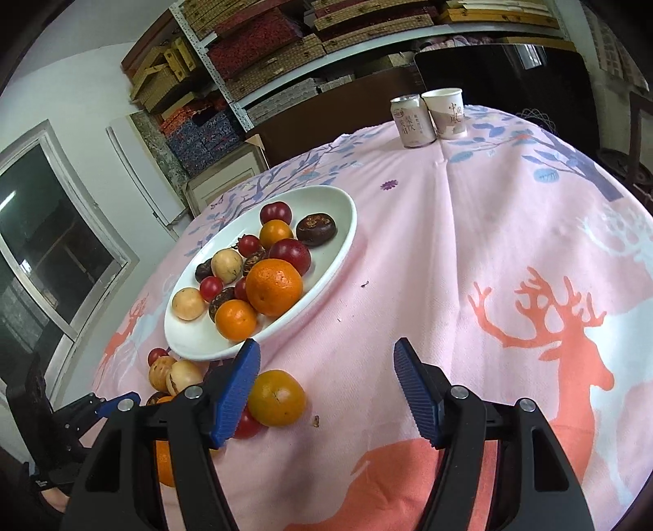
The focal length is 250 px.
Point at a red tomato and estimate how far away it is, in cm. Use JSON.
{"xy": [212, 284], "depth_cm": 26.4}
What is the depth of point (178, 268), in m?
0.442
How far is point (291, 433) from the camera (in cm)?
13.9
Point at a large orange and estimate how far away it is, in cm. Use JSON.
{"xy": [273, 286], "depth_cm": 18.4}
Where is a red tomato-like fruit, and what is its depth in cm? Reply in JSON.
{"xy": [289, 249], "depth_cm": 21.9}
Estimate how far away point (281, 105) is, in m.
1.058
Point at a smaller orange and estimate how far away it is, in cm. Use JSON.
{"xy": [234, 317], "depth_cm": 19.4}
